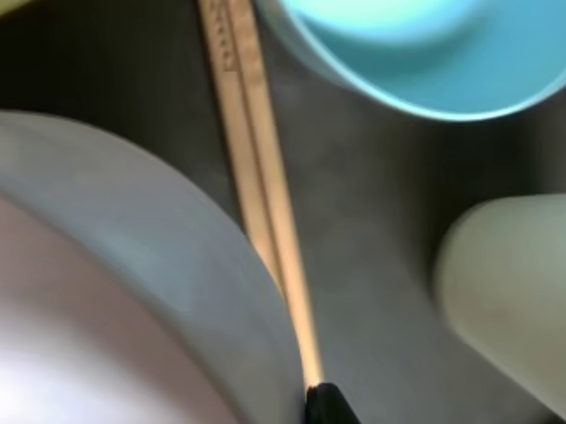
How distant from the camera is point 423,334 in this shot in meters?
0.202

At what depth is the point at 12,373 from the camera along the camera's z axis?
0.370 ft

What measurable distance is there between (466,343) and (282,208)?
92mm

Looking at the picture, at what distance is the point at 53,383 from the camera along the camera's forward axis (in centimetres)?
11.3

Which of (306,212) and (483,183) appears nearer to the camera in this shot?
(306,212)

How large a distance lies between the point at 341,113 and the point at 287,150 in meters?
0.022

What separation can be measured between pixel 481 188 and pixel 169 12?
0.124 meters

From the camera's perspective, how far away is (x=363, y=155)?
18.6 centimetres

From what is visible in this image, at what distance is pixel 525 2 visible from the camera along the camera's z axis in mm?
173

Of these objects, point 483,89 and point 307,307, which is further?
point 307,307

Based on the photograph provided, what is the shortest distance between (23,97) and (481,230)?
0.146m

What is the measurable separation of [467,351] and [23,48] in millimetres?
181

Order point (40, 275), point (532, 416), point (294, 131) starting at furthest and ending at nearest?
point (532, 416) > point (294, 131) > point (40, 275)

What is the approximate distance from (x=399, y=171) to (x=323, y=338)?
63 mm

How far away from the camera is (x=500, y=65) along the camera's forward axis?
164 millimetres

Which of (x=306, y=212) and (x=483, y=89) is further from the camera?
(x=306, y=212)

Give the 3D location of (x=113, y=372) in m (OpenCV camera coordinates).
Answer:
(-0.035, 0.033, 0.114)

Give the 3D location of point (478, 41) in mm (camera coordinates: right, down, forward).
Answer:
(63, -55, 178)

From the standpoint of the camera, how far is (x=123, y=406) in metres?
0.115

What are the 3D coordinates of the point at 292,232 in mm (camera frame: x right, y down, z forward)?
(3, 7, 177)

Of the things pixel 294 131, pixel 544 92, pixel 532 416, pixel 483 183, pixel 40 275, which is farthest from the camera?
pixel 532 416

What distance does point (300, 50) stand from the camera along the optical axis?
0.169 metres

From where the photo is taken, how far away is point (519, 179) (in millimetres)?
207
